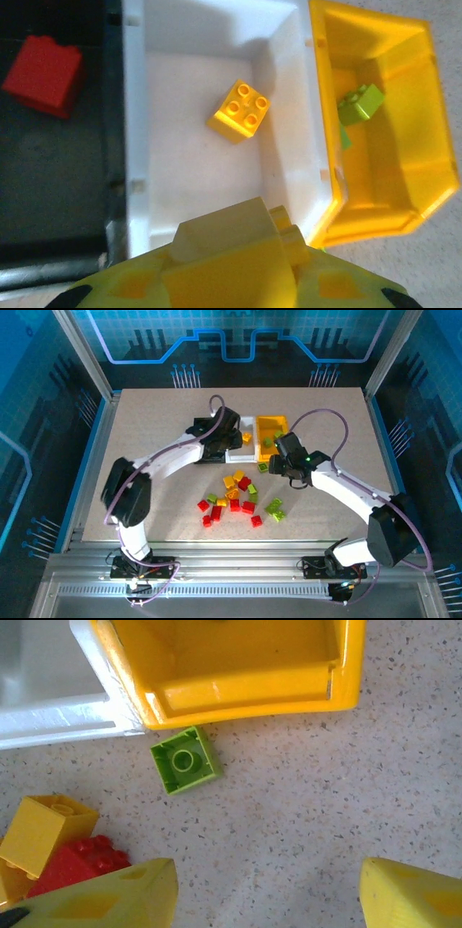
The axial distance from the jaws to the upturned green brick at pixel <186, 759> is 10 centimeters.
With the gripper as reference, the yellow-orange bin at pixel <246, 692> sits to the left.
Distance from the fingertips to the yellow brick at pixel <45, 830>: 16 centimeters.
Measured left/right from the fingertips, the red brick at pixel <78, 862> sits 11 centimeters left.
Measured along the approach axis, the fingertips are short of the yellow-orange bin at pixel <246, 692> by 10 centimeters.
